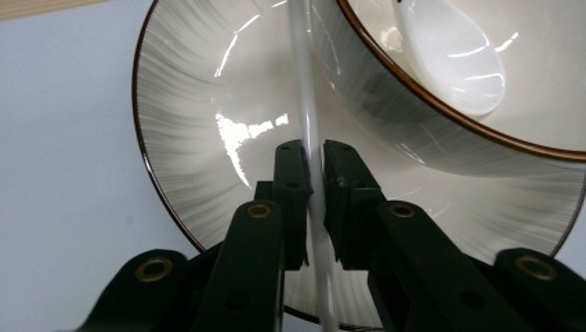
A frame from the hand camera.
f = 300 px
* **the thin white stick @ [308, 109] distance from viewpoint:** 107 millimetres.
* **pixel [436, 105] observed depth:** 64 millimetres.
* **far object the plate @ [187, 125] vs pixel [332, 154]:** The plate @ [187, 125].
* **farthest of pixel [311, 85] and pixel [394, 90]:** Pixel [311, 85].
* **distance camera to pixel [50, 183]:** 119 millimetres.
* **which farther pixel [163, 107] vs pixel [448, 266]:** Pixel [163, 107].
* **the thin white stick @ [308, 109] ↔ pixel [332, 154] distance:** 22 millimetres.
